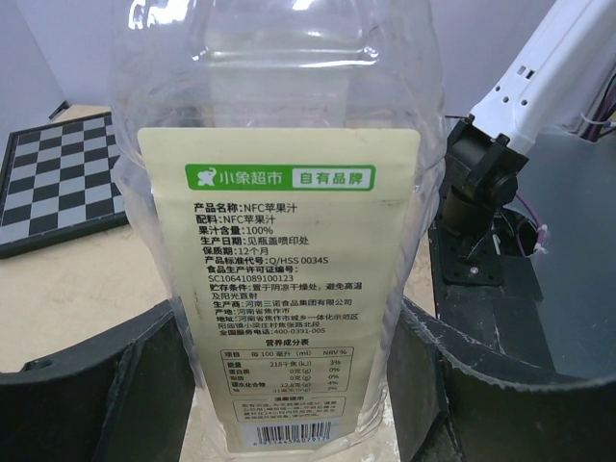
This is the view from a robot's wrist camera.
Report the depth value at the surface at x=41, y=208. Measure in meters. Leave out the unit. 0.521
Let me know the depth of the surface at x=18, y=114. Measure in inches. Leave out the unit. 27.2
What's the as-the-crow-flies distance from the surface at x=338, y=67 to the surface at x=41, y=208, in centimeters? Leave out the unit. 59.7
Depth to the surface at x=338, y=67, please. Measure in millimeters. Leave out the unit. 67
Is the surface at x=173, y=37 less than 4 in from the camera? Yes.
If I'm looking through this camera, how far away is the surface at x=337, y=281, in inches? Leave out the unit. 3.4
